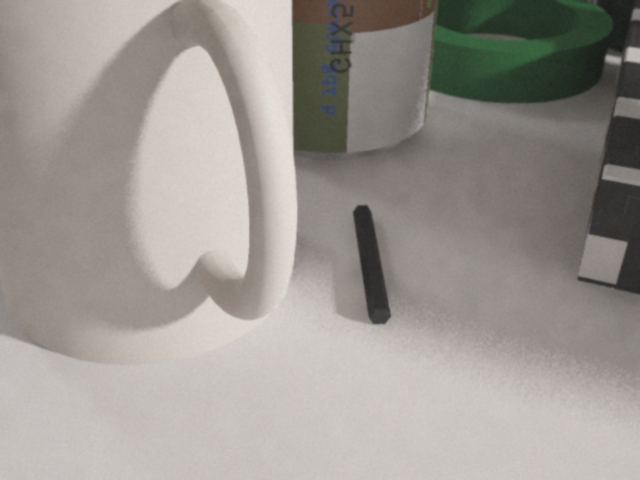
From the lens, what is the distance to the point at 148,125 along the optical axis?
173 millimetres

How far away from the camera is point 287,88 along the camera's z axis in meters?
0.204

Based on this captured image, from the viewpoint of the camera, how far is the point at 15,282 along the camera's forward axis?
20.9 cm

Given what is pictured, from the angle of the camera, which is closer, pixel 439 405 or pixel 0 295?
pixel 439 405

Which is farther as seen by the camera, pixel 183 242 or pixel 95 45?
pixel 183 242

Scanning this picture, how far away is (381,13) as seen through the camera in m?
0.272

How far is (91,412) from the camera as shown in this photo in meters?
0.197

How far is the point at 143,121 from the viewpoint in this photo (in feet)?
0.566

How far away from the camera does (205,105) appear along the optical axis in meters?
0.177

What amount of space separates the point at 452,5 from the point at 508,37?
36 millimetres

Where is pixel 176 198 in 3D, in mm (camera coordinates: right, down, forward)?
(-34, -10, 186)

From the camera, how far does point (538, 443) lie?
0.190 meters

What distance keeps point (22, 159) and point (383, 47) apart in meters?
0.144

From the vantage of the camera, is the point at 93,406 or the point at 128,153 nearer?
the point at 128,153

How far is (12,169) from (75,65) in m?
0.034

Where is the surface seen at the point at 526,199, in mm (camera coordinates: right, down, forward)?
(75, -15, 284)

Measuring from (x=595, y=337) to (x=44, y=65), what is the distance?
161 millimetres
